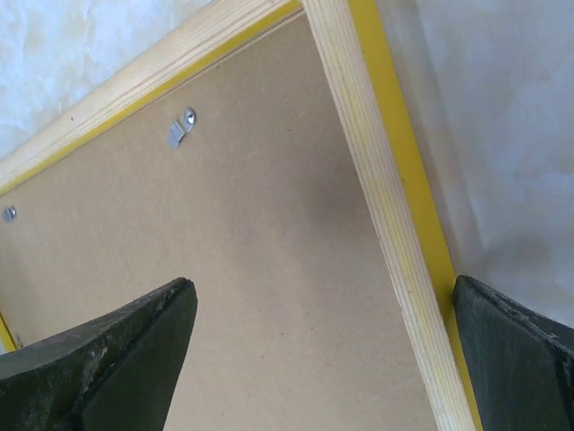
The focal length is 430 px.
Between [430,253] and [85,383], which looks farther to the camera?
[430,253]

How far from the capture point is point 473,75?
129 mm

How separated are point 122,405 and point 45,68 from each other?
0.785ft

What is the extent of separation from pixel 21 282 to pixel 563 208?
0.387 metres

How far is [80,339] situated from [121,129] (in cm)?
15.5

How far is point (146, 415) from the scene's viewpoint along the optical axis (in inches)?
4.41

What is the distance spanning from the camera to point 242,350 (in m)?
0.223

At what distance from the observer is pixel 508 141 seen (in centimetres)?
12.7

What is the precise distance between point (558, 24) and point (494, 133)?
0.111ft

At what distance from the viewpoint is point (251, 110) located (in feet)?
0.574

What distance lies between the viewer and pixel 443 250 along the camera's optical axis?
14.8 centimetres

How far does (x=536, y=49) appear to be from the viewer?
116 mm

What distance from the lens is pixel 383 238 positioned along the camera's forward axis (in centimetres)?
15.3

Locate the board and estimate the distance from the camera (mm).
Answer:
(241,283), 207 mm

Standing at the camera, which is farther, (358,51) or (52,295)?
(52,295)

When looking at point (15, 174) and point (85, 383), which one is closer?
point (85, 383)

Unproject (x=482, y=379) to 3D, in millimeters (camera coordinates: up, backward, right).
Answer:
(-46, -116, 55)

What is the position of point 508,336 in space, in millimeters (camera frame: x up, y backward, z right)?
(-29, -98, 53)
